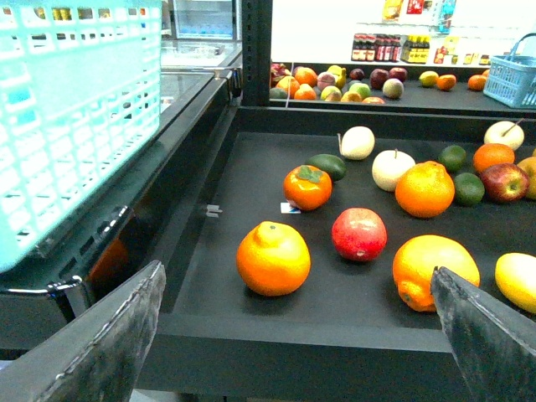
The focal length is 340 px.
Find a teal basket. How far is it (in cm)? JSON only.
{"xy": [76, 109], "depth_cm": 27.4}
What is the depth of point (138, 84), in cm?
38.4
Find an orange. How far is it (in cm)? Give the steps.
Position in the image: (274, 258)
Opposite edges: (251, 230), (296, 290)
Apparent size = √((296 - 251)² + (290 - 230)²) = 75 px
True size ≈ 9.3 cm
Distance = focal length · true size / apparent size = 340 · 9.3 / 75 = 42.2 cm
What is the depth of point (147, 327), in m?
0.089
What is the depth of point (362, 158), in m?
0.815
